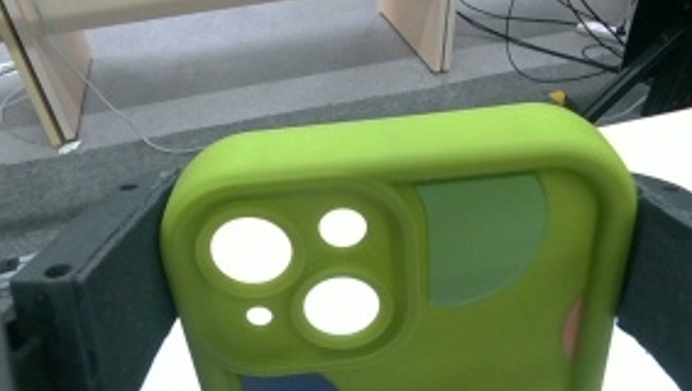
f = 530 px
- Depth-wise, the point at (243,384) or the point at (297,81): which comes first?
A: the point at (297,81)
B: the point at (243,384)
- B: the point at (243,384)
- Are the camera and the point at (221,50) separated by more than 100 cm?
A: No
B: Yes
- B: Yes
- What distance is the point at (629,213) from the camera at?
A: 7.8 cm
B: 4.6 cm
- A: 7.8 cm
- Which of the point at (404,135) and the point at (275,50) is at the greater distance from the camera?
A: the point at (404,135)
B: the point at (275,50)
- B: the point at (275,50)
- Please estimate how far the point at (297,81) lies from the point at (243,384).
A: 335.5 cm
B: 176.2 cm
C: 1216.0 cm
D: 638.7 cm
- B: 176.2 cm
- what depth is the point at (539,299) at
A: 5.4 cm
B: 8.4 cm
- B: 8.4 cm
